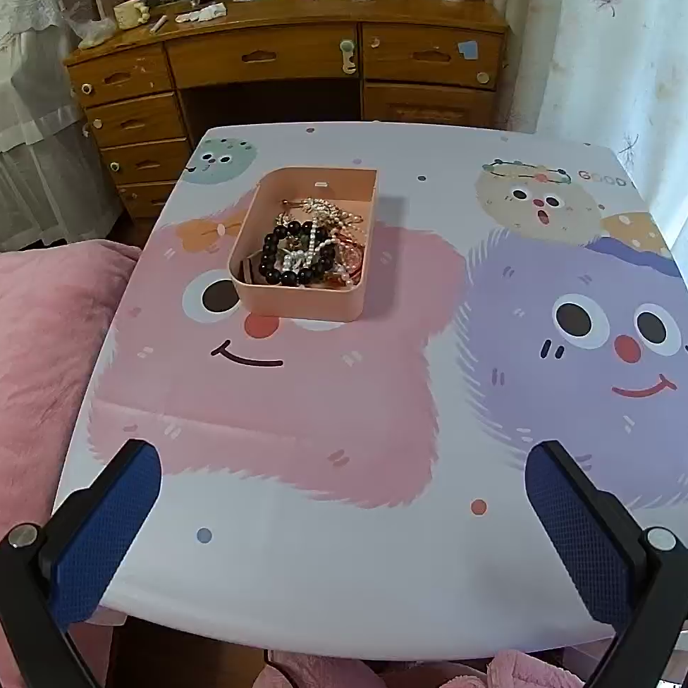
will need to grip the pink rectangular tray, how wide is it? around 14.0 cm
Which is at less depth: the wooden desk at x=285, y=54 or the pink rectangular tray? the pink rectangular tray
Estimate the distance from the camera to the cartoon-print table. around 33.8 cm
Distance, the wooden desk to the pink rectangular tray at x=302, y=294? around 82.4 cm
